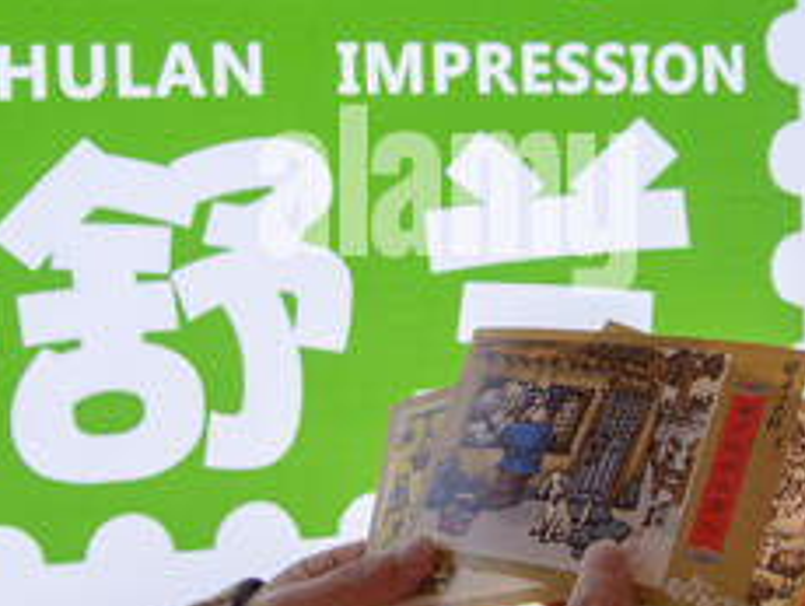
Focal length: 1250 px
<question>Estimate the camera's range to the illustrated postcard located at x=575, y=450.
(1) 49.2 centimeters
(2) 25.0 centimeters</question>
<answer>1</answer>
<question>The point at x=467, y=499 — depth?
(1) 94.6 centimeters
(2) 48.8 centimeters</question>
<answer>2</answer>
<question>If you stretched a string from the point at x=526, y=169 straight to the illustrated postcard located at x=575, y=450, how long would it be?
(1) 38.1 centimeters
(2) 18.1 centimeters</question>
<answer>2</answer>
